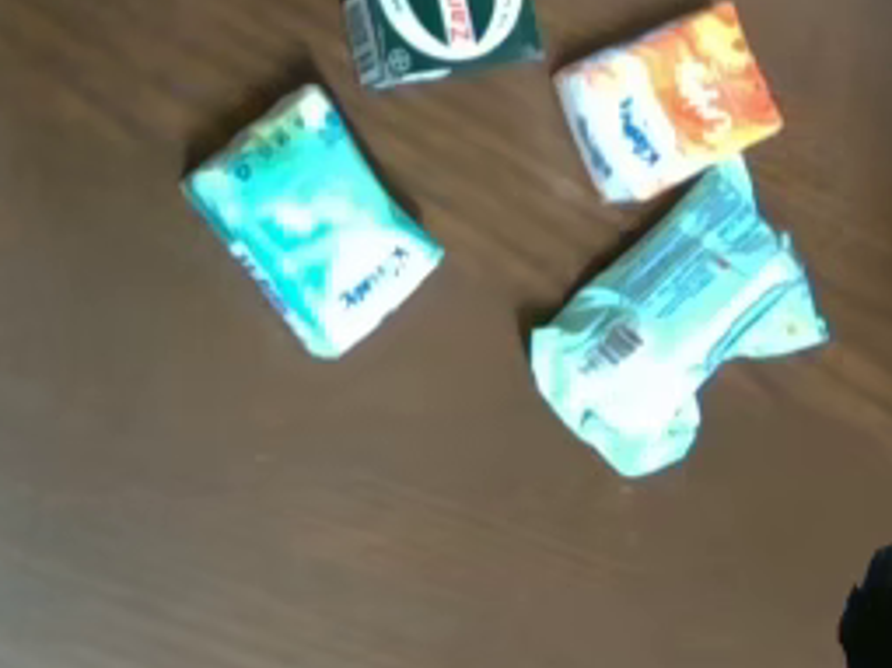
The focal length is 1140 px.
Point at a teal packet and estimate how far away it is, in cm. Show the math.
Position in the image: (334, 250)
Edge pixels: (244, 130), (390, 314)
Apparent size = √((390 − 244)² + (314 − 130)²) = 235 px
Actual size ≈ 7.6 cm
Depth = focal length × actual size ÷ apparent size = 1140 × 7.6 ÷ 235 = 36.9 cm
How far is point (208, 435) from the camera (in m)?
0.37
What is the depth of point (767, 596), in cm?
44.5
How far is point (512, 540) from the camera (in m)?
0.41
